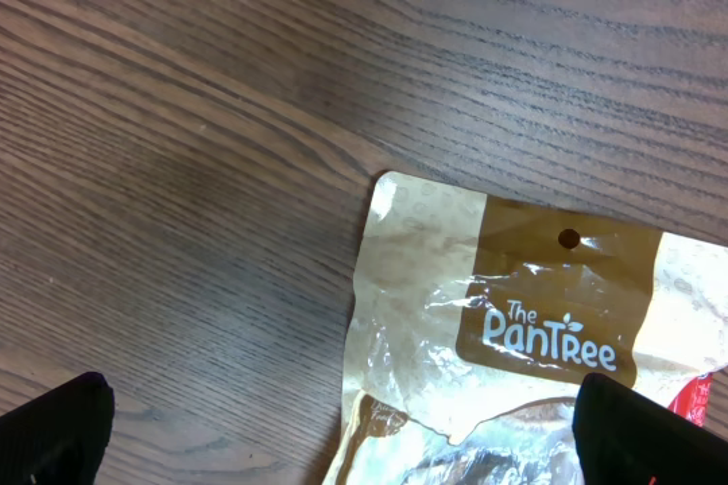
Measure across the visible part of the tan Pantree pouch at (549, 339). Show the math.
True size ≈ 14.1 cm
Endpoints: (356, 298), (701, 373)
Size in the image = √((701 - 356)² + (373 - 298)²) = 353 px
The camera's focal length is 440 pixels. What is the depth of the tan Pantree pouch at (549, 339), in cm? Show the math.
Distance from the camera = focal length × true size / size in the image = 440 × 14.1 / 353 = 17.6 cm
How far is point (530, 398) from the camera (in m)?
0.17
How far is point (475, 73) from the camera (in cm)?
16.7
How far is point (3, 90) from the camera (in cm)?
18.1
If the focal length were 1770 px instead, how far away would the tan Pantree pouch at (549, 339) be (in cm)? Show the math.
Distance from the camera = focal length × true size / size in the image = 1770 × 14.1 / 353 = 70.7 cm
